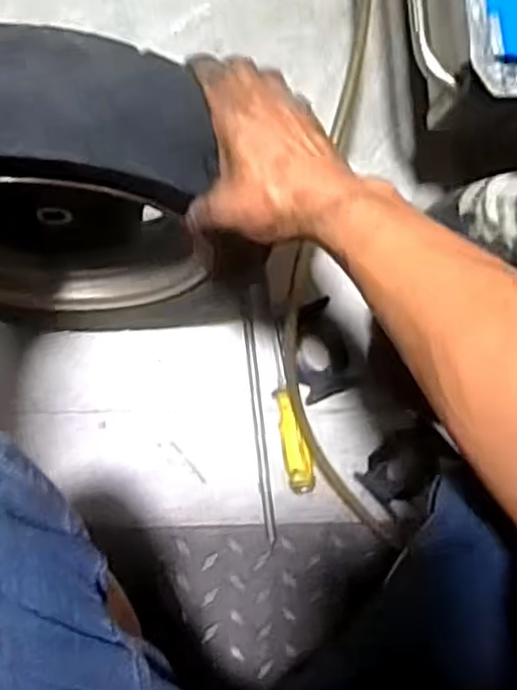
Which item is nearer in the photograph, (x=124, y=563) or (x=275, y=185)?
(x=275, y=185)

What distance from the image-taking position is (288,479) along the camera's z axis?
0.800 metres

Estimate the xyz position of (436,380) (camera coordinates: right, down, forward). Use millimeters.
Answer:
(92, 19, 373)

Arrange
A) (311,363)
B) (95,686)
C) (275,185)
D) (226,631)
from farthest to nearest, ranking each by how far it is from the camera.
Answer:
(311,363)
(226,631)
(275,185)
(95,686)

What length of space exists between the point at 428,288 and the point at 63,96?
0.822 ft

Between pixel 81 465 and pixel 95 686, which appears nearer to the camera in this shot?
pixel 95 686

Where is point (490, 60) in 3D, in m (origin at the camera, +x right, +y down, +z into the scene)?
(0.187, -0.227, 0.597)

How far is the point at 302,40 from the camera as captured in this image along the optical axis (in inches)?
34.79

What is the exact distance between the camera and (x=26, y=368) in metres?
0.812

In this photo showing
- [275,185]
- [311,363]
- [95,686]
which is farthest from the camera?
[311,363]

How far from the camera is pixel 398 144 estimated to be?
866 millimetres

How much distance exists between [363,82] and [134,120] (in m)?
0.478

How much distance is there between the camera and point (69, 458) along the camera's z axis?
0.810 m

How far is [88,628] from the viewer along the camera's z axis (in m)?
0.393

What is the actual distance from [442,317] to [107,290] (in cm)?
47.0

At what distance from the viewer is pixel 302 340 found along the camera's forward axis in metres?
0.841

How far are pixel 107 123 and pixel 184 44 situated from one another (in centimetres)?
45.8

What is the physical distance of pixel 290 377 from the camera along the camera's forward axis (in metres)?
0.743

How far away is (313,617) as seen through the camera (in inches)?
30.44

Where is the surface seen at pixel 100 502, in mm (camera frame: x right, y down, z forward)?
(-180, 180, 807)

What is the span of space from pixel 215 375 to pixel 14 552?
48.1cm

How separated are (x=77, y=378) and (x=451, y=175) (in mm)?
482
